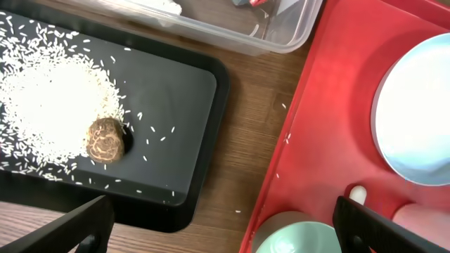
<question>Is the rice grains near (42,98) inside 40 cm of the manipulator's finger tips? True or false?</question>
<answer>True</answer>
